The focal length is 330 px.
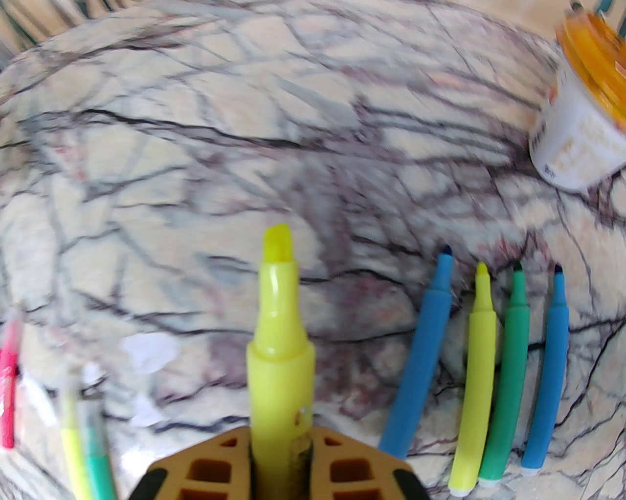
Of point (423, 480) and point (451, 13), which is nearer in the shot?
point (423, 480)

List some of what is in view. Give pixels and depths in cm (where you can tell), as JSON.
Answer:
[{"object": "uncapped yellow pen", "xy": [280, 312], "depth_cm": 7.5}, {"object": "jar", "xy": [582, 132]}]

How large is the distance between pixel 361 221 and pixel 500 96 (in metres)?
0.160

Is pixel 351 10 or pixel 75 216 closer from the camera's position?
pixel 75 216

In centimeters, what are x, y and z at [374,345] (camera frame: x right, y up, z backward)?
(4.5, -4.5, -15.0)

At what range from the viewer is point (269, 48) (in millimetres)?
221

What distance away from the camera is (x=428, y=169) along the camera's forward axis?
17.2 centimetres

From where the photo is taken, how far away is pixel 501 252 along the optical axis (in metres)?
0.152

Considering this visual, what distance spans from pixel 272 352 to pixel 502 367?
0.131 meters

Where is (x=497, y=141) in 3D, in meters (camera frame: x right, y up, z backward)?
(0.142, 0.074, -0.171)

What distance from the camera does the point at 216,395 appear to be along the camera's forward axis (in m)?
0.154

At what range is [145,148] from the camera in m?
0.208

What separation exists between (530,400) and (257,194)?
0.199 m

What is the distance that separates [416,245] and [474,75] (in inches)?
6.17

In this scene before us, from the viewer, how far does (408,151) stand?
177mm

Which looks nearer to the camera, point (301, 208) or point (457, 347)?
point (457, 347)

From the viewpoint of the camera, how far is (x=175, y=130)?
0.207 meters

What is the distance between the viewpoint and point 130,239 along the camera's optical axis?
18.7 centimetres
